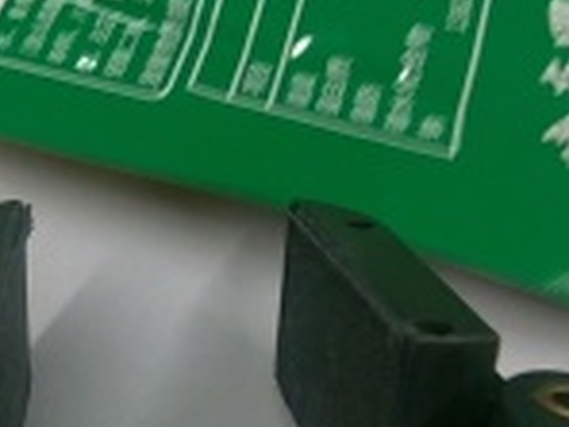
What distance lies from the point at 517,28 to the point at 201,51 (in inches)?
1.63

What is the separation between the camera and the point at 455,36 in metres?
0.119

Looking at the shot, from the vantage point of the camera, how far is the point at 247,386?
0.360 feet

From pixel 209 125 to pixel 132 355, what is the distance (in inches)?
1.26

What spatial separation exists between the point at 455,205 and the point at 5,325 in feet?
0.191

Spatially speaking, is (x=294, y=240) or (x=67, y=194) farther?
(x=67, y=194)

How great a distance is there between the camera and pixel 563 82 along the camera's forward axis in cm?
11.8

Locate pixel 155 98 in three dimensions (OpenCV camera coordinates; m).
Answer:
(-0.017, -0.015, 0.112)

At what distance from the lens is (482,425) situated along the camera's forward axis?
0.240 feet

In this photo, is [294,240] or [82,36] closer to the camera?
[294,240]

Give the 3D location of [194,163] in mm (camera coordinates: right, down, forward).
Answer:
(-12, -6, 109)

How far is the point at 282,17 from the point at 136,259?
0.126 ft

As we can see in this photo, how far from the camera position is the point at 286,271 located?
0.319ft

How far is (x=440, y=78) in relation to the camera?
11.7cm

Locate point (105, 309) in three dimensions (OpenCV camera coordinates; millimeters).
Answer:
(-24, 13, 112)

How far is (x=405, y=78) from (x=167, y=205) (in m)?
0.036

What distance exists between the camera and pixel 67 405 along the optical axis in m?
0.103

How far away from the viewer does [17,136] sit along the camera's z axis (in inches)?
4.23

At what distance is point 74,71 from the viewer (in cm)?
11.2

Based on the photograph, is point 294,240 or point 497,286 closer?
point 294,240
